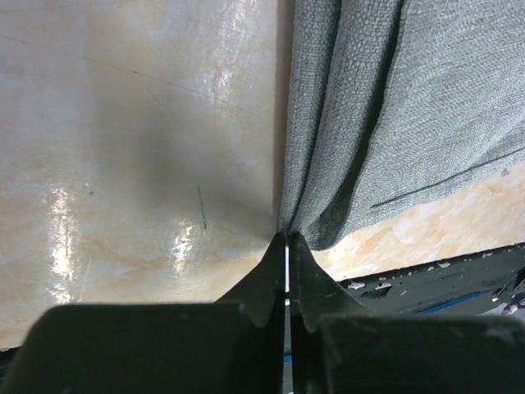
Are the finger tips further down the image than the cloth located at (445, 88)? Yes.
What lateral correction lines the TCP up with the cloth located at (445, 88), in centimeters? Close to 6.1 centimeters to the right.
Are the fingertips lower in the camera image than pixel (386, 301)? No.
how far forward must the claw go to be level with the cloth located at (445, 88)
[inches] Estimated 1.6 inches.
